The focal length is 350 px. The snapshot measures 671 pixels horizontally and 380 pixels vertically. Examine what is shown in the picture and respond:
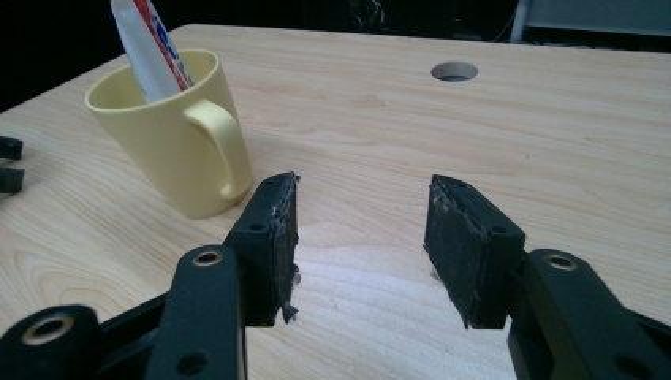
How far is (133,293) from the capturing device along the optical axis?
0.734ft

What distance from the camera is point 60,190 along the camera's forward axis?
0.320 m

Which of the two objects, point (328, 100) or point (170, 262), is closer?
point (170, 262)

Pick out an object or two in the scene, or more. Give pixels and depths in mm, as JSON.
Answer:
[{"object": "tube", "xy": [149, 48], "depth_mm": 176}]

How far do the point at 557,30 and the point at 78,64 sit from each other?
1871 mm

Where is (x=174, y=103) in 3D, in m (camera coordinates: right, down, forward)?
(-0.091, -0.049, 0.195)

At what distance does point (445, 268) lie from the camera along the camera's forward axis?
0.091 m

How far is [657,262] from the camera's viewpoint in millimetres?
191

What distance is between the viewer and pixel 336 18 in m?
1.486

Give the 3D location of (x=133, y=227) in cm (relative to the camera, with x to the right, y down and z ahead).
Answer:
(-15.8, 3.0, 26.9)

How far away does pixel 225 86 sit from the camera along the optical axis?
23.1cm

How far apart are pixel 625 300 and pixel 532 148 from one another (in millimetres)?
130

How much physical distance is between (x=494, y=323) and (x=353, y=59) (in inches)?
16.09

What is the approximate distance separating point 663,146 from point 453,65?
209mm

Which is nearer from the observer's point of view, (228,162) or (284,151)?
(228,162)

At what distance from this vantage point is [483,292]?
0.248 ft

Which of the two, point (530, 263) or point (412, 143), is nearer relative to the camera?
point (530, 263)

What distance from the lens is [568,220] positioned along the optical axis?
0.715ft
